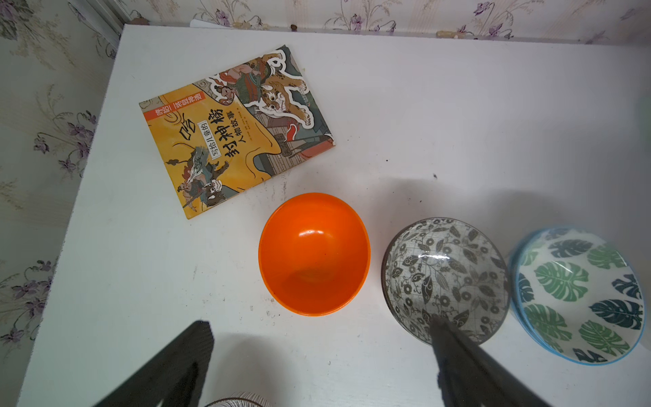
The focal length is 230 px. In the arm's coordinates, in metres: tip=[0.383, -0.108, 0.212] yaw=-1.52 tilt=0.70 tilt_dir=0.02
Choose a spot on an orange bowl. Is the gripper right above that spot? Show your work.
Orange bowl: pixel (315, 246)
Spot straight below the gripper: (317, 284)
Offset right in the picture ≈ -0.003 m
Offset up in the picture ≈ 0.040 m
Picture right, in the arm's axes = (cos(yaw), sin(yaw)) = (cos(-1.52), sin(-1.52)) = (0.051, -0.999)
Picture up, in the arm's axes = (-sin(yaw), cos(yaw)) = (0.999, 0.051)
Move = offset right × picture right + offset up × picture up = -0.003 × (0.051, -0.999) + 0.040 × (0.999, 0.051) = (0.040, 0.005) m
Goal = tip + move = (0.383, -0.108) + (0.040, 0.005) = (0.423, -0.103) m
Distance to move = √(0.040² + 0.005²) = 0.040 m
Lined up (within 0.02 m)? 0.040 ≥ 0.02, so no
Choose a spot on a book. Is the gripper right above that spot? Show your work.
Book: pixel (236, 128)
Spot straight below the gripper: (317, 284)
Offset right in the picture ≈ -0.118 m
Offset up in the picture ≈ 0.201 m
Picture right, in the arm's axes = (cos(yaw), sin(yaw)) = (cos(-1.52), sin(-1.52)) = (0.051, -0.999)
Picture up, in the arm's axes = (-sin(yaw), cos(yaw)) = (0.999, 0.051)
Move = offset right × picture right + offset up × picture up = -0.118 × (0.051, -0.999) + 0.201 × (0.999, 0.051) = (0.195, 0.128) m
Goal = tip + move = (0.383, -0.108) + (0.195, 0.128) = (0.578, 0.020) m
Distance to move = √(0.195² + 0.128²) = 0.233 m
Lined up (within 0.02 m)? 0.233 ≥ 0.02, so no
